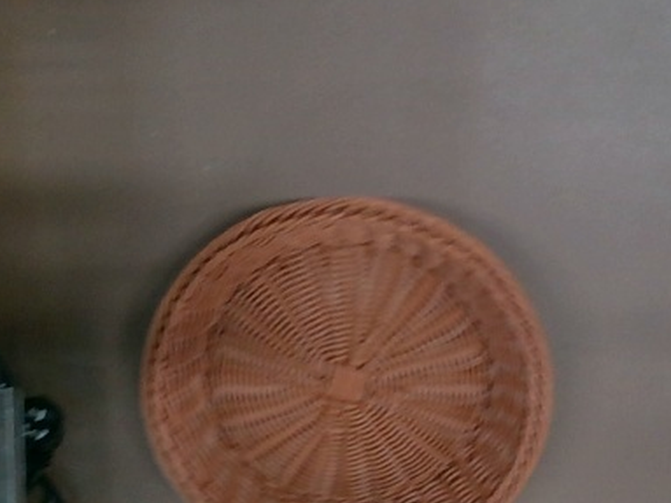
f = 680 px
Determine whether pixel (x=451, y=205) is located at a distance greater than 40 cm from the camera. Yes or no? yes
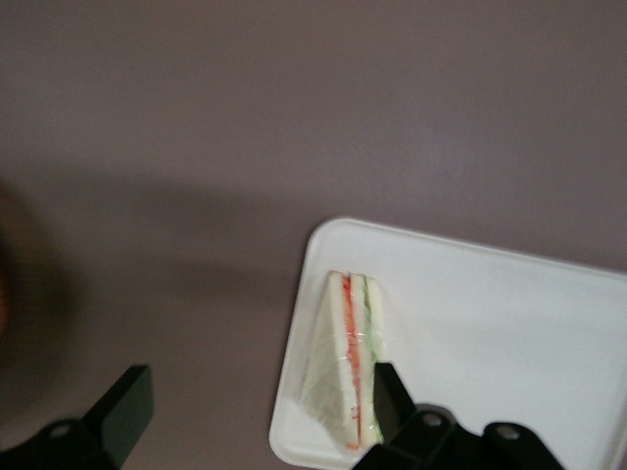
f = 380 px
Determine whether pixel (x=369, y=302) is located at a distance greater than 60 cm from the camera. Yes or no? no
